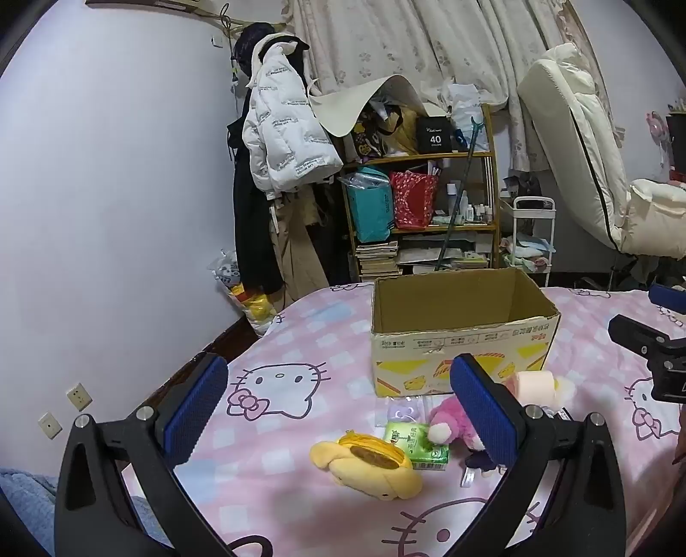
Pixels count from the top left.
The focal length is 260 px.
Q: is the spot at (296,281) behind the spot at (303,502) depth-wise
A: yes
Q: is the spot at (137,324) behind the spot at (542,279) depth-wise
A: no
Q: is the spot at (209,381) behind the spot at (218,154) depth-wise
A: no
Q: I want to know how far the spot at (218,154) is from the spot at (303,502). Report lengths in centimetres. Use a full sentence.
A: The spot at (303,502) lies at a distance from the spot at (218,154) of about 141.7 centimetres.
